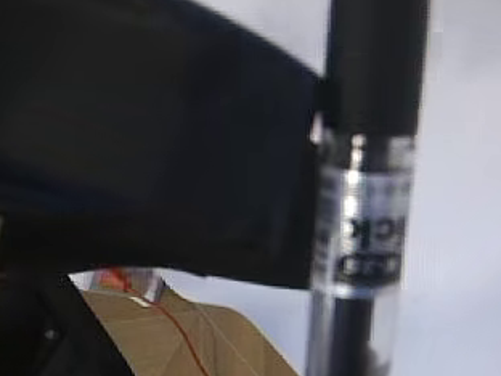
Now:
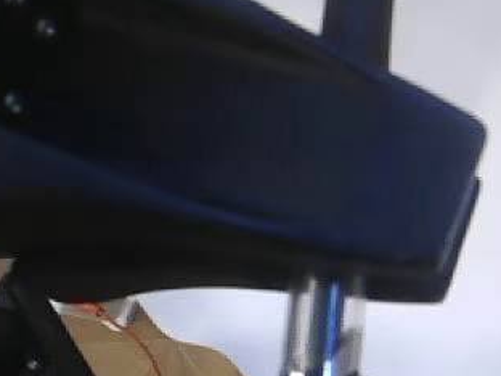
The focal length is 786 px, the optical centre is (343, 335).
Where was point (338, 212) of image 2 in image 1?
moved
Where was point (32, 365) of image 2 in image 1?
[50, 335]
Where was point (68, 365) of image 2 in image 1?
[86, 333]
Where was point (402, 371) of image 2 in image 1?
[422, 315]
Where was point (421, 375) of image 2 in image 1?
[443, 317]
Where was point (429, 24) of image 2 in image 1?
out of view
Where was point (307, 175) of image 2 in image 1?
moved
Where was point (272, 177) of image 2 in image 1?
moved
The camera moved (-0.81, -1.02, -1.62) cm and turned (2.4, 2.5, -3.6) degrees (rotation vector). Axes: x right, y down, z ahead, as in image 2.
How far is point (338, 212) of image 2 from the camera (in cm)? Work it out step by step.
Match in image 1: it moved, so can't triangulate
Depth by eye ≈ 11.2 cm
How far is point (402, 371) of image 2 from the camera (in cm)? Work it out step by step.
Match in image 1: (422, 315)
Lens distortion: small
With the camera's turn undone = (422, 315) rotated by (-2.4, -2.5, 3.6) degrees = (388, 352)
Shift in y = 352 - 371 = -19 px
Pixels from centre = 352 - 335 = 17 px
Depth = (focal length * move down - pixels from centre * move ahead) / shift = (786 * (-1.02) - 17 * (-1.62)) / (-19) = (-801.72 - (-27.54)) / (-19) = -774.18 / (-19) = 40.7 cm
